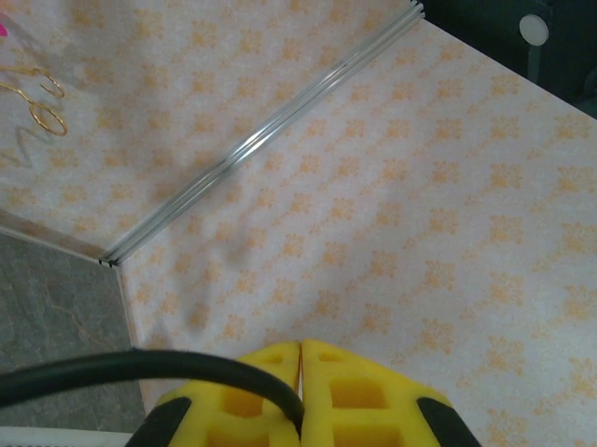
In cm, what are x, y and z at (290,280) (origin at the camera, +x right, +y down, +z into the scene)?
(-2.2, 11.6, 70.0)

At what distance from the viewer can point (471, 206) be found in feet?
1.98

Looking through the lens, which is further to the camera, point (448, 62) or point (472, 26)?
point (472, 26)

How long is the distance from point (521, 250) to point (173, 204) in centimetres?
74.2

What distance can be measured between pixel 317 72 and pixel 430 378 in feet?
2.17

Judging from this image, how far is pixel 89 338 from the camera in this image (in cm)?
68.8

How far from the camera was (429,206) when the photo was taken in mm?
637

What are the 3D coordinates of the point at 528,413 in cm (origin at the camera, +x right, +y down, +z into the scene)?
(29.1, 24.9, 46.4)

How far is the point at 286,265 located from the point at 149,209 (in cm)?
40.6

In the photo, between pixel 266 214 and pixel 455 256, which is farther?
pixel 266 214

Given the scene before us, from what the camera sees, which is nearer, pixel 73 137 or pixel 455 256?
pixel 455 256

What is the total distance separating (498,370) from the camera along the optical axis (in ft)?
1.63

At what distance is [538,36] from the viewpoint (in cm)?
255.9

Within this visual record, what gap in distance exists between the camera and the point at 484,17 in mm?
2808

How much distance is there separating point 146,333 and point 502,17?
3177 mm

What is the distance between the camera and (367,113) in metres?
0.78

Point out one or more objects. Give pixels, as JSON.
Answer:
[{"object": "black cable", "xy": [112, 368]}]

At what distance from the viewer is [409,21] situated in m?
0.81
